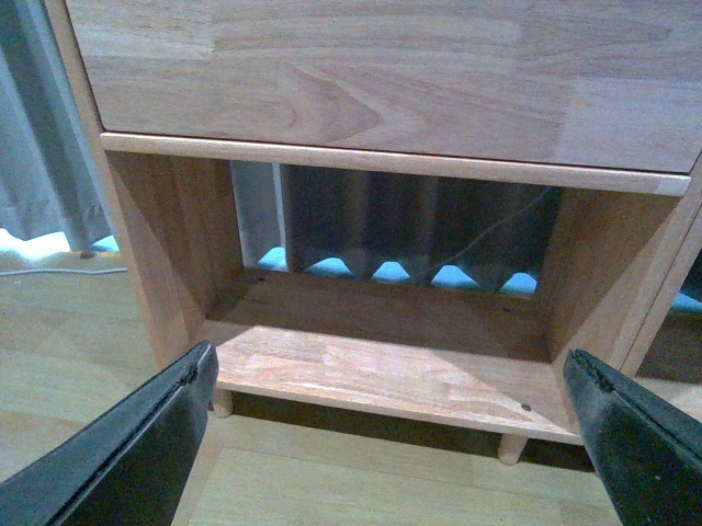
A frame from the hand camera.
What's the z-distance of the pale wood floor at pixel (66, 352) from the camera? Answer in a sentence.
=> Its depth is about 85.6 cm.
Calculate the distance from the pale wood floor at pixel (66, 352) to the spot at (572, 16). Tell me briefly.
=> Around 96.8 cm.
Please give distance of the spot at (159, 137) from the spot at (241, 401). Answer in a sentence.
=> It's about 49.2 cm.
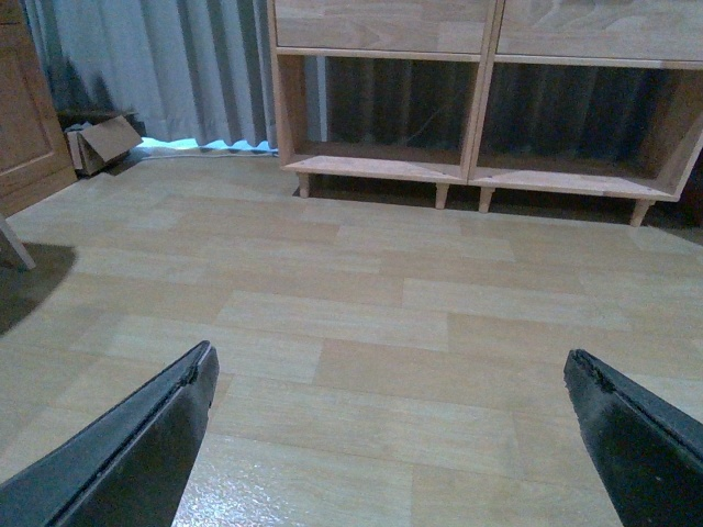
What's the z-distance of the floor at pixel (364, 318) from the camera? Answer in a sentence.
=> Its depth is about 93.7 cm.
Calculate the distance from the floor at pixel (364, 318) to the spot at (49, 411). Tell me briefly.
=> Around 58.4 cm.
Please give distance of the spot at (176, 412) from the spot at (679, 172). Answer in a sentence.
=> It's about 166.9 cm.
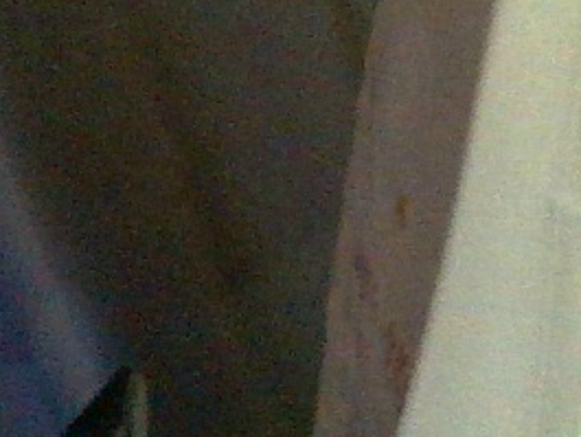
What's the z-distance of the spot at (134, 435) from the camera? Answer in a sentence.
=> Its depth is about 9.1 cm.
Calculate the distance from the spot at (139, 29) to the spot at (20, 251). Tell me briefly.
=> Around 11.8 cm.
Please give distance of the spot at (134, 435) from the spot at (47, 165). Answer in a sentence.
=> It's about 32.7 cm.
